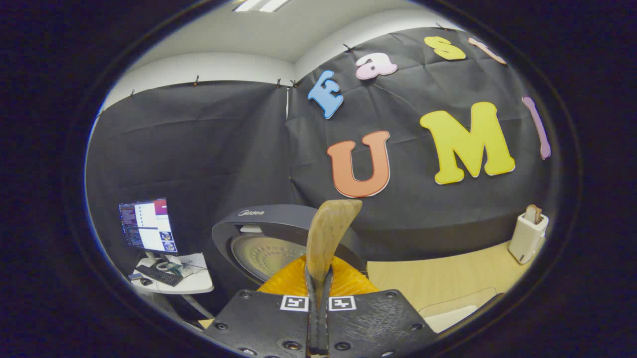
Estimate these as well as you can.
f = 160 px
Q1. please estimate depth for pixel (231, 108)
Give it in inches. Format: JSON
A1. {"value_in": 29.8}

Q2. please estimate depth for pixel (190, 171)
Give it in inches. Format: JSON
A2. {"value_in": 26.7}

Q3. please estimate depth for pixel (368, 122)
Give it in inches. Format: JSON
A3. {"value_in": 25.3}

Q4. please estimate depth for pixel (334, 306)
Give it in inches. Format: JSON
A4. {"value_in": 2.4}

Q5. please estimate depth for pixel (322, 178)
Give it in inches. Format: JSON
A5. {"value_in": 33.0}

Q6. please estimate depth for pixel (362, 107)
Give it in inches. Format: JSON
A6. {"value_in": 25.6}

